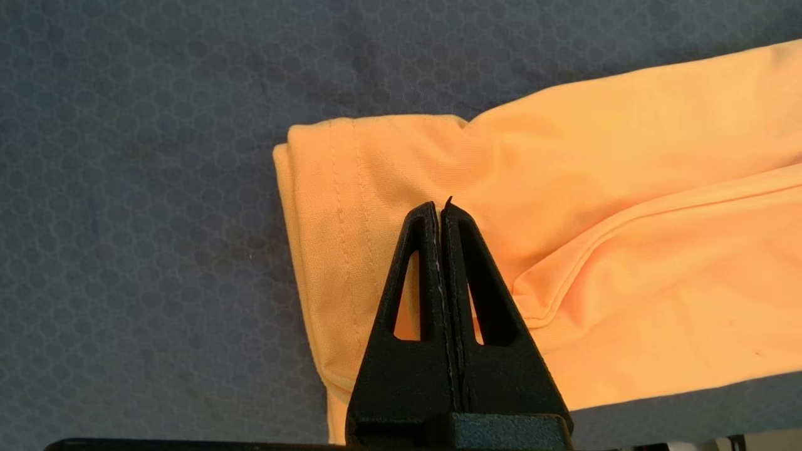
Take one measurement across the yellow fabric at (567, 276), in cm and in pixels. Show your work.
Physical size ≈ 12.7 cm
Edges: (536, 93), (590, 405)
Apparent size = sqrt((590 - 536)^2 + (405 - 93)^2) = 317 px
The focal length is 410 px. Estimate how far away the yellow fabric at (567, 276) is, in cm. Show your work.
Depth = focal length * physical size / apparent size = 410 * 12.7 / 317 = 16.4 cm
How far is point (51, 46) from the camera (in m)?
0.142
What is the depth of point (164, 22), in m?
0.146
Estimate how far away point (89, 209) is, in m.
0.147
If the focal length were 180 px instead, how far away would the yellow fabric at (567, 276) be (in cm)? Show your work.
Depth = focal length * physical size / apparent size = 180 * 12.7 / 317 = 7.2 cm
